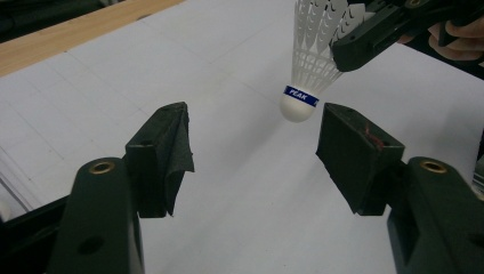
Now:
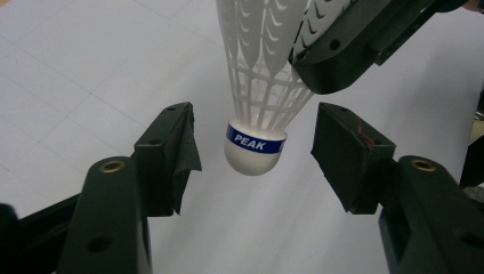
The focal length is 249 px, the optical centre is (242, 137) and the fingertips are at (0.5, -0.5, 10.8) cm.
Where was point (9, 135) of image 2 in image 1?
[70, 132]
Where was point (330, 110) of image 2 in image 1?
[336, 110]
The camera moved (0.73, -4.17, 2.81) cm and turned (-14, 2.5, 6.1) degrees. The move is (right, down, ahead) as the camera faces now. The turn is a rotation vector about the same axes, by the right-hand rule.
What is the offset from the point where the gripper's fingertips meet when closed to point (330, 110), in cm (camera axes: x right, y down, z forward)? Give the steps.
Match in image 1: (336, 110)
Lens distortion: small
With the camera's turn undone = (336, 110) rotated by (14, -2.5, -6.1) degrees = (322, 36)
Disparity in y = 36 - 110 = -74 px
Pixels from centre = 36 - 137 = -101 px
Depth = (focal length · move down - pixels from centre · move ahead) / disparity = (249 · (-4.17) - (-101) · 2.81) / (-74) = (-1038.33 - (-283.81)) / (-74) = -754.52 / (-74) = 10.2 cm
Right of the camera = (x - centre x) · depth / focal length = (330 - 242) · 10.2 / 249 = 3.6 cm
Down from the camera = (y - centre y) · depth / focal length = (110 - 137) · 10.2 / 249 = -1.1 cm
Offset = (right, down, depth) - fingertips = (3.6, -1.1, 10.2) - (0.5, -0.5, 10.8) = (3.1, -0.6, -0.6) cm
Between the fingers? maybe
